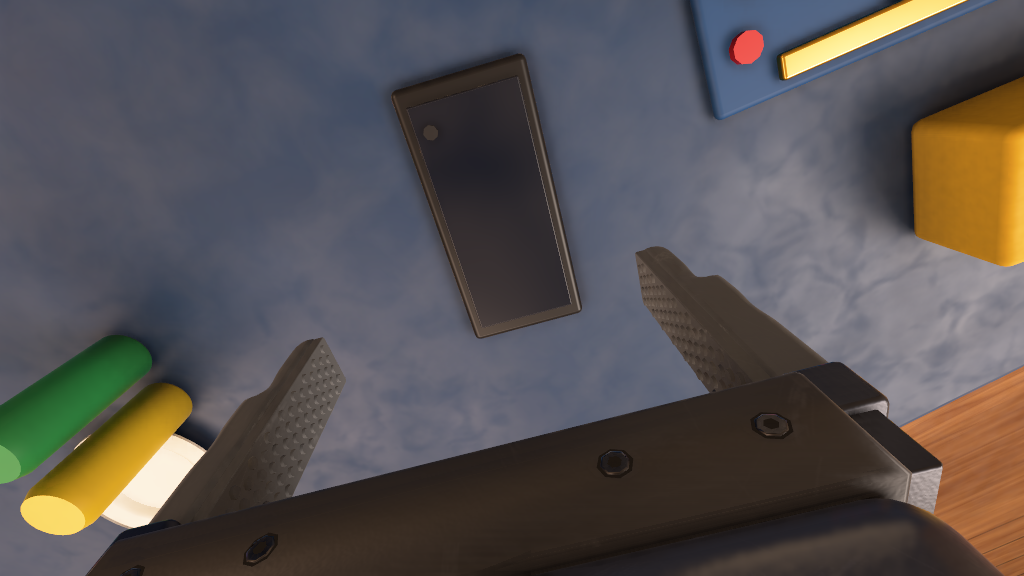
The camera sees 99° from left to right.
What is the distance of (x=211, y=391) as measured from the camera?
0.31 m

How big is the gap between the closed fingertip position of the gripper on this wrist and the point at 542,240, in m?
0.12

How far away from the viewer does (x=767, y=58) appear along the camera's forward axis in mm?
236

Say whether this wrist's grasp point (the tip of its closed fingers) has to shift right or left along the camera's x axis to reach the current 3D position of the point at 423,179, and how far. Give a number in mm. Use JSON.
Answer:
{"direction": "left", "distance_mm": 41}

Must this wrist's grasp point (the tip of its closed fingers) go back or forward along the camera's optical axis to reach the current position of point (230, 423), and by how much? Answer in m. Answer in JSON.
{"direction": "back", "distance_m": 0.038}

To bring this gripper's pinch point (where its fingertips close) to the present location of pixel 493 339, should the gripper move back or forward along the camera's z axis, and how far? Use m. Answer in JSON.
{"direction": "forward", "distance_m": 0.152}

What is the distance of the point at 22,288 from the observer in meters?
0.27

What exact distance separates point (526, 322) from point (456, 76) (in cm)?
15.3

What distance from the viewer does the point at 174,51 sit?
8.85 inches

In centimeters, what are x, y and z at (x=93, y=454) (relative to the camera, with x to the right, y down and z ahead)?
(-23.2, 9.2, 24.4)

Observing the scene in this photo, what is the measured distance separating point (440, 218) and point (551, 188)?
68 millimetres

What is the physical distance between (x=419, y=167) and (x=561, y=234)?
3.63 inches

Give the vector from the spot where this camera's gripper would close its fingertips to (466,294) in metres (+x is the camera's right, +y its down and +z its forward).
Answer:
(-0.019, -0.007, 0.127)

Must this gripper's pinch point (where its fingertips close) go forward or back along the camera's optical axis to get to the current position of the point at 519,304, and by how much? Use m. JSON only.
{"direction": "forward", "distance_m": 0.130}

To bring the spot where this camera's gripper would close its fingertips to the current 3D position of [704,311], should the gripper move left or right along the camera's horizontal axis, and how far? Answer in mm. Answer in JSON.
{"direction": "right", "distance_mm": 56}

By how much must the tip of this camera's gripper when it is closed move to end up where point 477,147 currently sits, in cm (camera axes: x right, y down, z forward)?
(-0.9, -8.9, 8.9)

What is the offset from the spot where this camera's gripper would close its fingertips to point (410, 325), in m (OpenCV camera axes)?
(-0.059, 0.014, 0.143)

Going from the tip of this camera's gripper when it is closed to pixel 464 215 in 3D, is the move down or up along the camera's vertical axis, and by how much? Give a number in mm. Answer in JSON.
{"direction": "up", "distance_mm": 54}

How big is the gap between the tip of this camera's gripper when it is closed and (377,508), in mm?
96

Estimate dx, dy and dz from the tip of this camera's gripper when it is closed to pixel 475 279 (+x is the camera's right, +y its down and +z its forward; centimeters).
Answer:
(-1.3, -1.6, 12.1)
